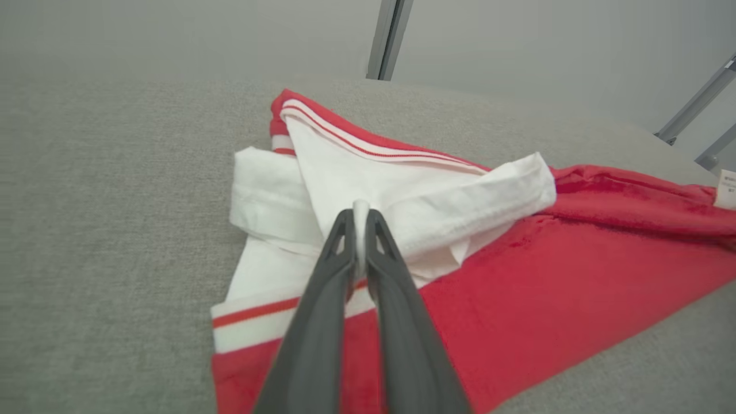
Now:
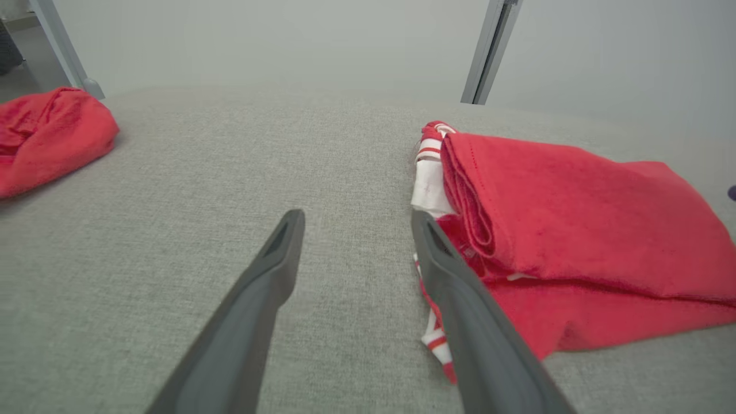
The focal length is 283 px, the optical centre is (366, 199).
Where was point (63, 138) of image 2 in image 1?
out of view
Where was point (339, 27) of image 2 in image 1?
out of view
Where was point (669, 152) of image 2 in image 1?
[563, 131]
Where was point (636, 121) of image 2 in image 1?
[529, 94]
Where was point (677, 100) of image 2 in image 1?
[563, 75]
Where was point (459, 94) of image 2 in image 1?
[366, 65]
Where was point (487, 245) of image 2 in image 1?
moved
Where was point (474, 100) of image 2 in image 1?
[381, 72]
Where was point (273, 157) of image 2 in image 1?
[76, 167]
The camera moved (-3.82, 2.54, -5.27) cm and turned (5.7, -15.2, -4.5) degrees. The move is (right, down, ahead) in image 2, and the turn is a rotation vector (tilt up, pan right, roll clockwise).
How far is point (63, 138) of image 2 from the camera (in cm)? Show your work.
In image 1: out of view, so can't triangulate
Depth by eye ≈ 22.5 cm
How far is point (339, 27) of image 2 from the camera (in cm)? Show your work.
In image 1: out of view, so can't triangulate
Depth by eye ≈ 60.1 cm
